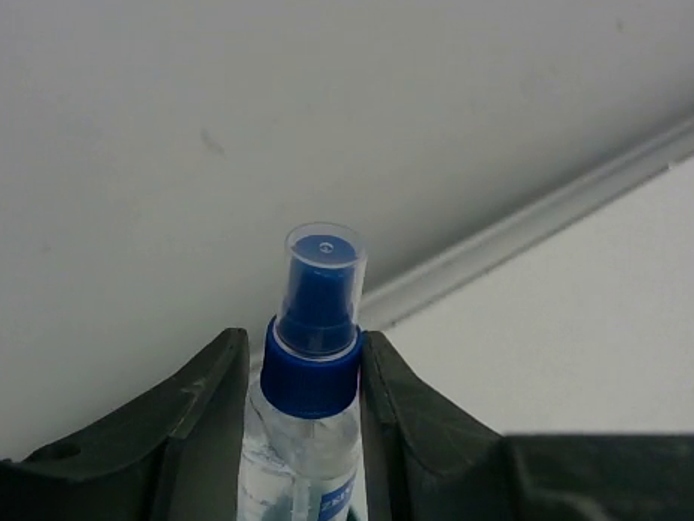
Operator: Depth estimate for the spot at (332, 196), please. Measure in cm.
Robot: 50.4 centimetres
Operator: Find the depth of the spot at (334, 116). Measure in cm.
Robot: 45.2 centimetres
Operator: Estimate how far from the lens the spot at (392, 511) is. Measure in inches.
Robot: 3.3 inches
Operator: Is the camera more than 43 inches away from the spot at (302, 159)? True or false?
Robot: false
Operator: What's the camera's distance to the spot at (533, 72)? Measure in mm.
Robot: 531 millimetres
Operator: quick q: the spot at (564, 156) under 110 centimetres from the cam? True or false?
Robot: true
